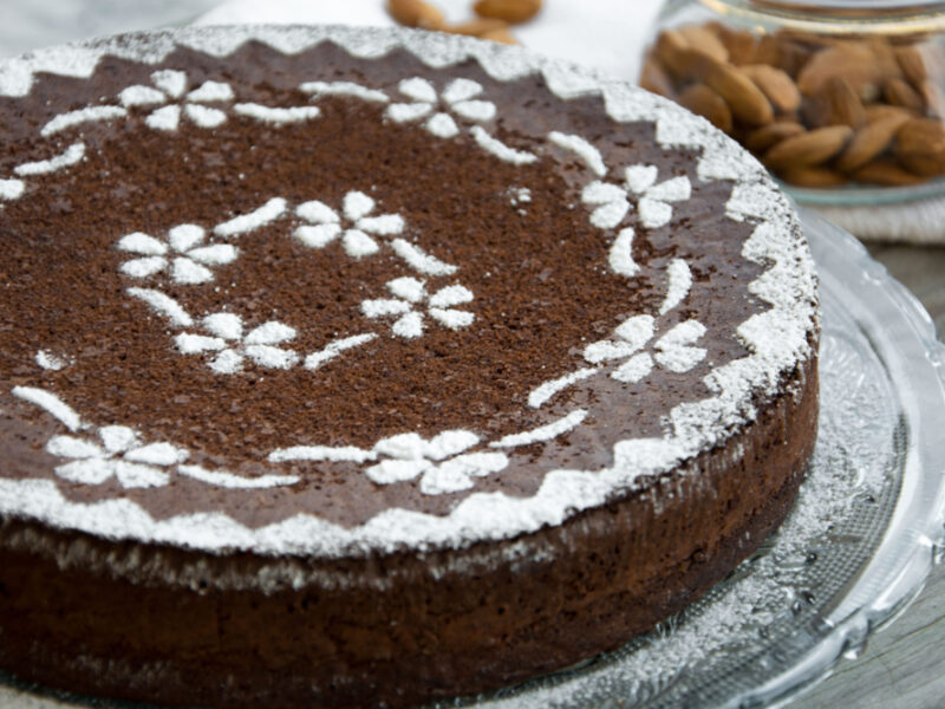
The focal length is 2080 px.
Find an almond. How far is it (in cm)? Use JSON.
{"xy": [849, 67], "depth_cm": 47.6}
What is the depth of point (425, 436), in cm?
35.0
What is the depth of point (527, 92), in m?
0.449
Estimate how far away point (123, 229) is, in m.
0.401
